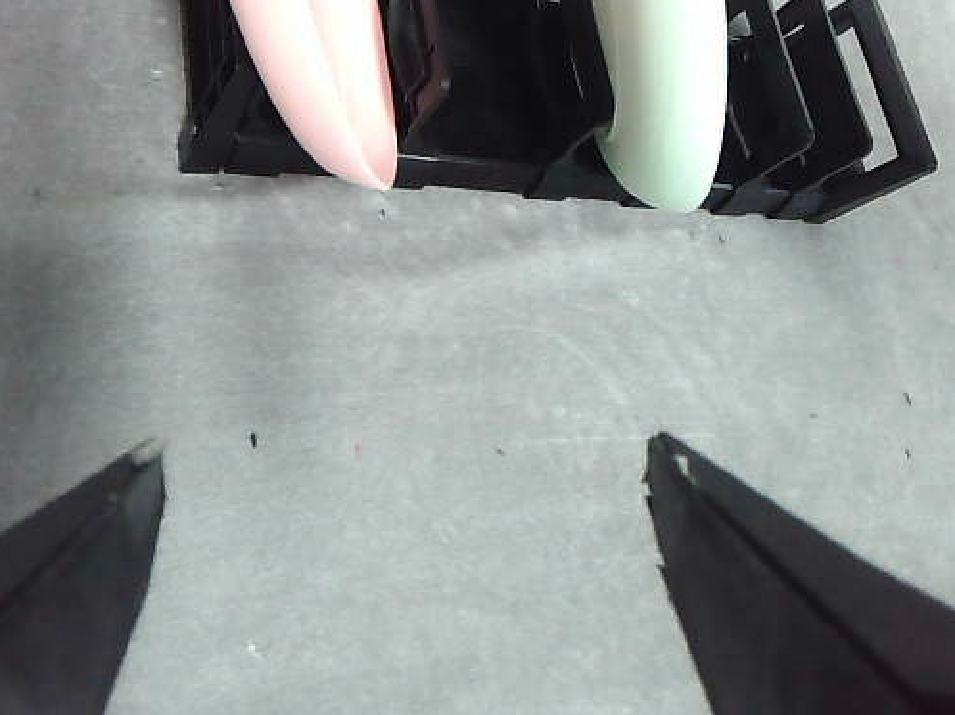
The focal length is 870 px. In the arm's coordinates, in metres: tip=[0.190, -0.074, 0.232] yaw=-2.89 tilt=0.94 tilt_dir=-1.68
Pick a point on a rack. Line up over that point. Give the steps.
Rack: pixel (497, 68)
Spot straight below the gripper: (138, 619)
Error right in the image ~ 0.137 m
Error up in the image ~ 0.263 m
Image right, in the arm's axes = (cos(yaw), sin(yaw)) = (cos(-2.89), sin(-2.89)) = (-0.969, -0.249)
Image up, in the arm's axes = (-sin(yaw), cos(yaw)) = (0.249, -0.969)
Move = error right * image right + error up * image up = 0.137 * (-0.969, -0.249) + 0.263 * (0.249, -0.969) = (-0.067, -0.289) m
Goal = tip + move = (0.190, -0.074) + (-0.067, -0.289) = (0.123, -0.363) m
Length of the move = sqrt((-0.067)**2 + (-0.289)**2) = 0.297 m
Lined up before the move (within 0.02 m)? 0.297 >= 0.02, so no
